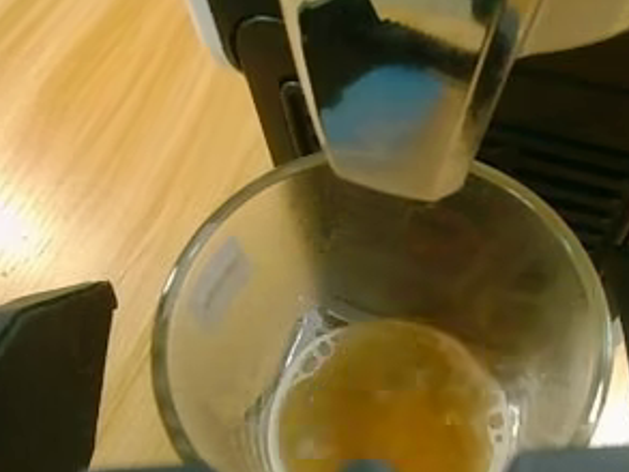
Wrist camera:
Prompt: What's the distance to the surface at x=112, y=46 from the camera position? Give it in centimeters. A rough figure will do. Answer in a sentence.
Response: Relative to the camera, the surface at x=112, y=46 sits at a depth of 31 cm.

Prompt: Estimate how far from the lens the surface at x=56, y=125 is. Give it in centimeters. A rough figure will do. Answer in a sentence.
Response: The surface at x=56, y=125 is at a depth of 29 cm.

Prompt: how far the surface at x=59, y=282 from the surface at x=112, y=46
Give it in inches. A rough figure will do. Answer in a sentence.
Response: The real-world distance between the surface at x=59, y=282 and the surface at x=112, y=46 is approximately 5 in.

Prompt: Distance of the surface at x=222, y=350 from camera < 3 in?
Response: No

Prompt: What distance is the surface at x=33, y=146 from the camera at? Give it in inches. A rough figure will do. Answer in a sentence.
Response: Relative to the camera, the surface at x=33, y=146 sits at a depth of 11 in.

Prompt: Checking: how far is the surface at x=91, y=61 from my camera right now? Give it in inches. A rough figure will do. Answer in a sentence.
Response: The range from the camera to the surface at x=91, y=61 is 12 in.

